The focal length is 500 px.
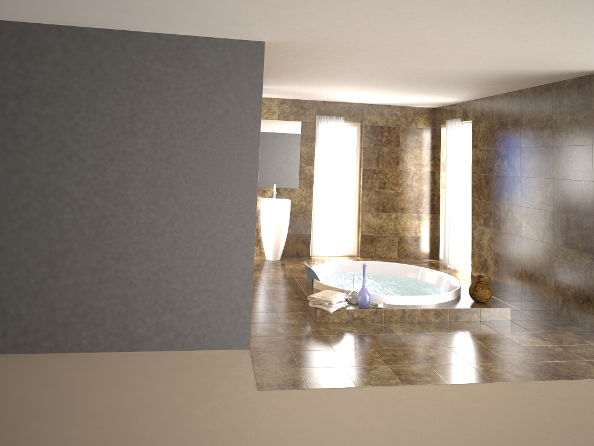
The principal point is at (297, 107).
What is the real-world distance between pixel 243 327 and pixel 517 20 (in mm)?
3085

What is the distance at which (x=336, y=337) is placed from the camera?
14.3 ft

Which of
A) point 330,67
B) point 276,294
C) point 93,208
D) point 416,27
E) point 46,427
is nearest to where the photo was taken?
point 46,427

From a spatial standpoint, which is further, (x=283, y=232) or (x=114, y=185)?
(x=283, y=232)

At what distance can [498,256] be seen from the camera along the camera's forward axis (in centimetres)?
647

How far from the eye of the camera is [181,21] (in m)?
3.74

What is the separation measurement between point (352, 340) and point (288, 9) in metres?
2.87

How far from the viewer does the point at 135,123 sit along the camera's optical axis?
13.2ft

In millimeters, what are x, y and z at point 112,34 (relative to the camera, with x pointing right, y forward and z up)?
(-1492, 4049, 589)

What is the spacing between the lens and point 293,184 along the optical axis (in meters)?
8.01

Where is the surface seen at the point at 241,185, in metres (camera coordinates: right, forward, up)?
(-0.46, 4.11, -0.64)

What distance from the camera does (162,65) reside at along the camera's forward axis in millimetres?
4092

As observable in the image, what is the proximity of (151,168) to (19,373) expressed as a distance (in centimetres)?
162

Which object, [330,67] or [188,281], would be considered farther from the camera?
[330,67]

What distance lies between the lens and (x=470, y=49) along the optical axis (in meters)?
4.21

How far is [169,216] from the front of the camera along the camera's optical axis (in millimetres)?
3986

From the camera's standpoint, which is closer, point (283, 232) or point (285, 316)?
point (285, 316)

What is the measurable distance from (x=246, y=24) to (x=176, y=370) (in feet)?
8.29

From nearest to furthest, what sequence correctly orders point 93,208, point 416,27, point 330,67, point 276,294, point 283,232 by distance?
point 416,27
point 93,208
point 330,67
point 276,294
point 283,232

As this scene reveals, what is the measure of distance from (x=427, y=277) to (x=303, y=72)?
3021 millimetres

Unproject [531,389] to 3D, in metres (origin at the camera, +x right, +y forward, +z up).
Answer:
(1.63, 3.47, -1.95)

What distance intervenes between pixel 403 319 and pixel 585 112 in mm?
2771

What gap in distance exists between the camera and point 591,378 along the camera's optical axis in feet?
12.1
